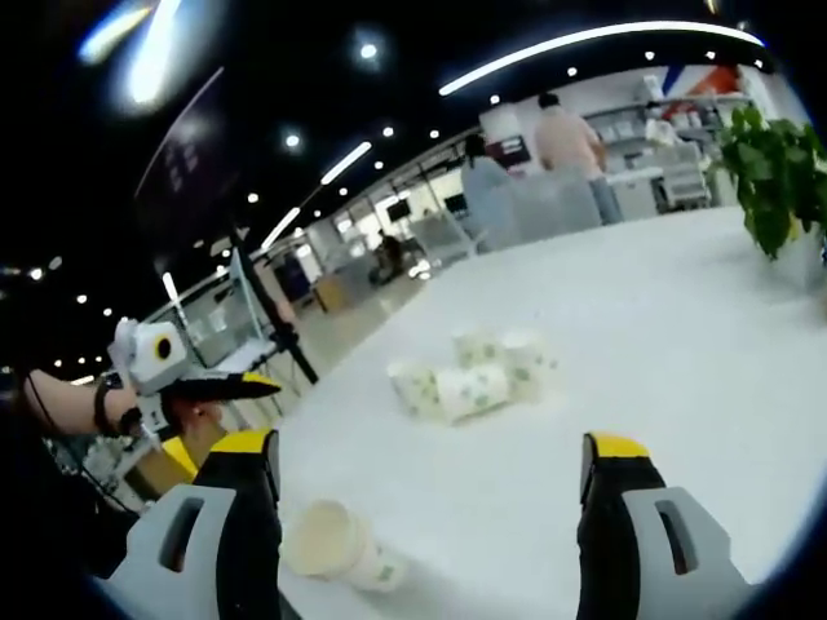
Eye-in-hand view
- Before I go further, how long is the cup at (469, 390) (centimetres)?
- Roughly 8.4 centimeters.
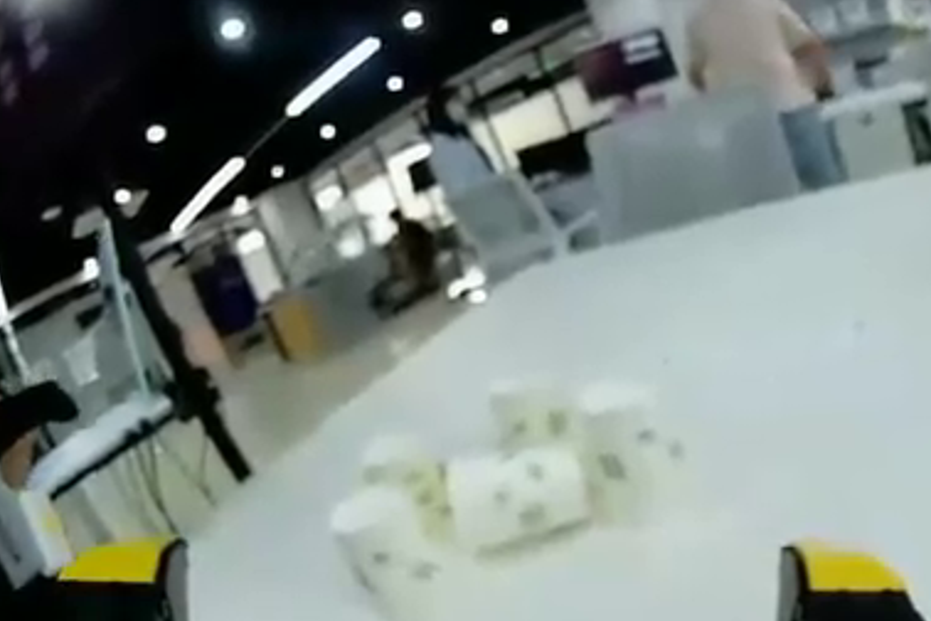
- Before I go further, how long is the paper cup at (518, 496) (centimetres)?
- Roughly 8.3 centimeters.
